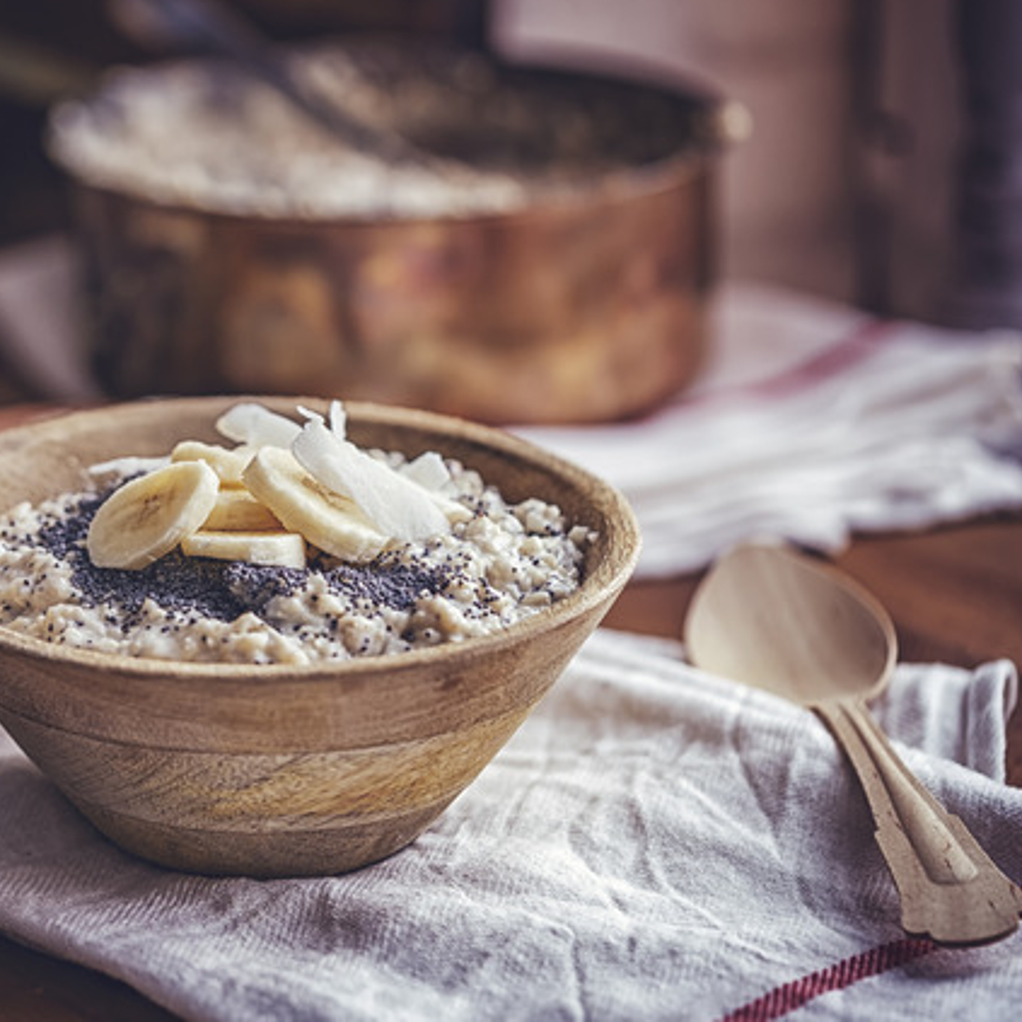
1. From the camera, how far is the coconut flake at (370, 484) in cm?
60.3 centimeters
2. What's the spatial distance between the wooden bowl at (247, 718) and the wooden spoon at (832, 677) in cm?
18.2 centimeters
